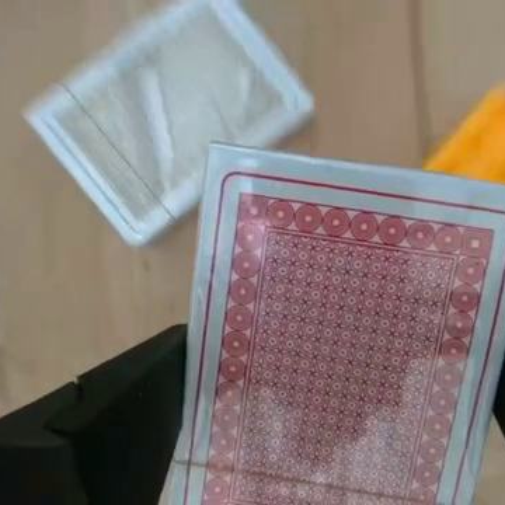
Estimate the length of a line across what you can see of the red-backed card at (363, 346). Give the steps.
True size ~ 6.4 cm
Endpoints: (189, 323), (501, 365)
Size in pixels = sqrt((501 - 189)**2 + (365 - 323)**2) = 315 px
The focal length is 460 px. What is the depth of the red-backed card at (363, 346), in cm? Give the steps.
Distance = focal length * true size / size in pixels = 460 * 6.4 / 315 = 9.3 cm
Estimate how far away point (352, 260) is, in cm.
8.9
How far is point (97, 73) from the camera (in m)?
0.172
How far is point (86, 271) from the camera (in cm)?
19.1
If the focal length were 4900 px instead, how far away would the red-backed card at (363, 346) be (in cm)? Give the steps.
Distance = focal length * true size / size in pixels = 4900 * 6.4 / 315 = 99.6 cm
